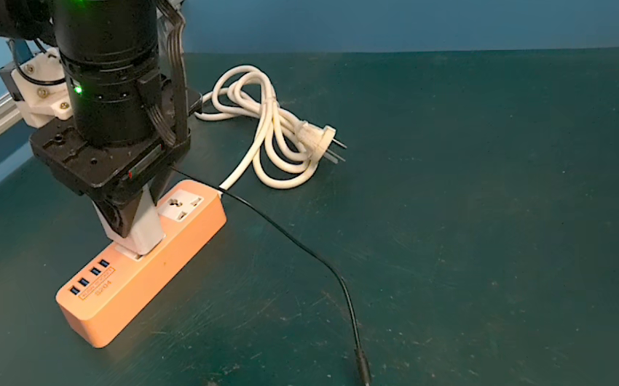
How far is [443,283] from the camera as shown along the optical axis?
35.6 centimetres

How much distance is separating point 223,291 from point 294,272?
54 millimetres

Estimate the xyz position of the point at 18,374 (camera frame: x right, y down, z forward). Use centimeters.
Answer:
(-21.1, 12.5, 32.5)

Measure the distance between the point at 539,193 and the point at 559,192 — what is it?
0.040ft

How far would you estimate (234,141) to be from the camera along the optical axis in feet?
1.677

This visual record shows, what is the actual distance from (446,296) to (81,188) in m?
0.238

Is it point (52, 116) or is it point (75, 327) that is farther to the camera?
point (75, 327)

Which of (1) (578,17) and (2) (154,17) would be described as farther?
(1) (578,17)

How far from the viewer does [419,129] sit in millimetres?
485

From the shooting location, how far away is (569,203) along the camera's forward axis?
39.8 cm

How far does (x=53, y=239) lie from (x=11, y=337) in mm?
103

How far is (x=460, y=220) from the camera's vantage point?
15.56 inches

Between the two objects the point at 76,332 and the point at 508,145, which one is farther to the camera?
the point at 508,145

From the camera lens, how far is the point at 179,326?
1.132 feet

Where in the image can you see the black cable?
(363, 366)

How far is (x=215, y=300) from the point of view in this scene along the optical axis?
0.360m

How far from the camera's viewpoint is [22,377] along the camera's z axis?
324mm

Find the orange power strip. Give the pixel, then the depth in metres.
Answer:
(138,297), 0.355 metres

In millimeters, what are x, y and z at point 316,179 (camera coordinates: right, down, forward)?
(1, -11, 448)
